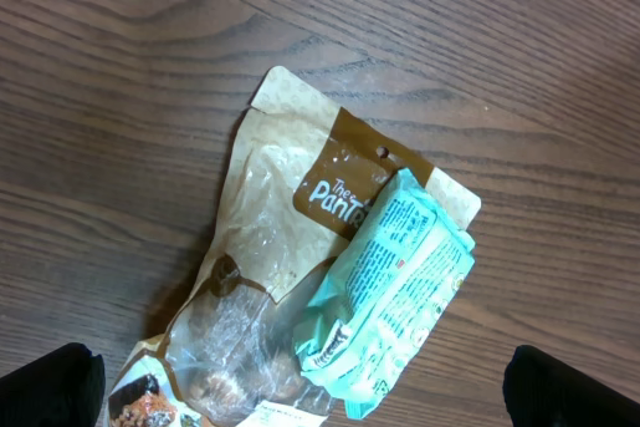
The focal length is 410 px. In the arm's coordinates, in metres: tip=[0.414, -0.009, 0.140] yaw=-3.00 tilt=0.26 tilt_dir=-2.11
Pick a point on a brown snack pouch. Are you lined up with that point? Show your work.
Brown snack pouch: pixel (315, 162)
Spot straight below the gripper: (250, 233)
Gap right in the picture: about 0.035 m
Gap up in the picture: about 0.035 m
Picture right, in the arm's axes = (cos(yaw), sin(yaw)) = (cos(-3.00), sin(-3.00)) = (-0.990, -0.141)
Picture up, in the arm's axes = (-sin(yaw), cos(yaw)) = (0.141, -0.990)
Move = gap right * picture right + gap up * picture up = 0.035 * (-0.990, -0.141) + 0.035 * (0.141, -0.990) = (-0.030, -0.040) m
Target = tip + move = (0.414, -0.009) + (-0.030, -0.040) = (0.384, -0.049) m
Distance to move = sqrt((-0.030)^2 + (-0.040)^2) = 0.050 m
Lined up (within 0.02 m)? 0.050 >= 0.02, so no
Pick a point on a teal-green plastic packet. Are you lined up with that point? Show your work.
Teal-green plastic packet: pixel (383, 296)
Spot straight below the gripper: (250, 233)
Gap right in the picture: about 0.069 m
Gap up in the picture: about -0.033 m
Picture right, in the arm's axes = (cos(yaw), sin(yaw)) = (cos(-3.00), sin(-3.00)) = (-0.990, -0.141)
Picture up, in the arm's axes = (-sin(yaw), cos(yaw)) = (0.141, -0.990)
Move = gap right * picture right + gap up * picture up = 0.069 * (-0.990, -0.141) + (-0.033) * (0.141, -0.990) = (-0.073, 0.023) m
Target = tip + move = (0.414, -0.009) + (-0.073, 0.023) = (0.341, 0.014) m
Distance to move = sqrt((-0.073)^2 + 0.023^2) = 0.077 m
Lined up (within 0.02 m)? 0.077 >= 0.02, so no
